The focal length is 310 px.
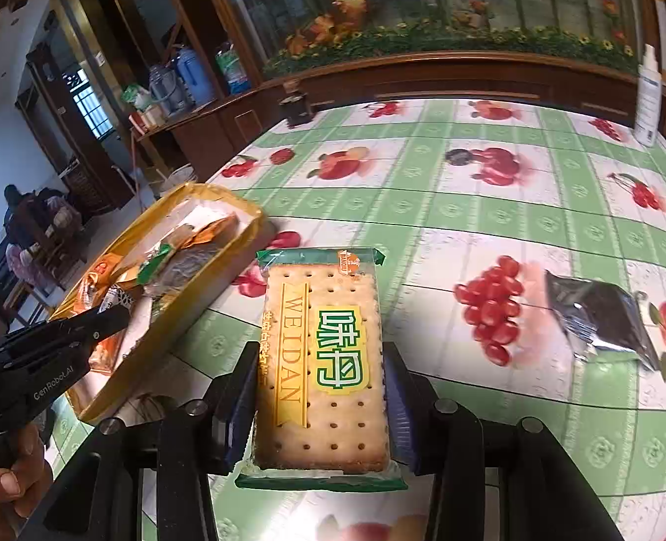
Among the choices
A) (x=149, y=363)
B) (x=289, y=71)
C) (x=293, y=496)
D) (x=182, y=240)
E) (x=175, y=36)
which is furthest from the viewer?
(x=175, y=36)

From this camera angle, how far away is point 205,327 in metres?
0.264

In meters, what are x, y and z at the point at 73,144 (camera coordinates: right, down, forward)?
(-2.928, -1.458, 2.296)

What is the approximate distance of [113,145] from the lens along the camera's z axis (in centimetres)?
317.6

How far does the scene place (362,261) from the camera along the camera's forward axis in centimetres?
13.2

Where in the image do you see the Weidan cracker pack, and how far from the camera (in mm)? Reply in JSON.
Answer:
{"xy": [323, 356], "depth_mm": 106}

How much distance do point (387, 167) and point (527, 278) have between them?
0.219m

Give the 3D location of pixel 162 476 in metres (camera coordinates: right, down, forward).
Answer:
(-0.035, 0.044, 0.046)

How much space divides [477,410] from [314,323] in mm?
121

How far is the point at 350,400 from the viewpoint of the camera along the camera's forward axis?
9.7 centimetres

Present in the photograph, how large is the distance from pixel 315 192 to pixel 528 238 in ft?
0.809

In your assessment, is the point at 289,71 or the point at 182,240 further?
the point at 289,71

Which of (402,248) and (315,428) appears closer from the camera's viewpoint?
(315,428)

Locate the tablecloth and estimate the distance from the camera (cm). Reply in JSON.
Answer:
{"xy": [459, 212], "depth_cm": 27.0}

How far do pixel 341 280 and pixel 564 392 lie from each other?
0.529 feet

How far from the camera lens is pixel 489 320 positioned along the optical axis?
19.1 cm

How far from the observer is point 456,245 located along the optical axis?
0.245 m

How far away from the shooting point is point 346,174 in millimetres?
372

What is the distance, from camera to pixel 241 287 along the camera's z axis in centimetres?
28.6
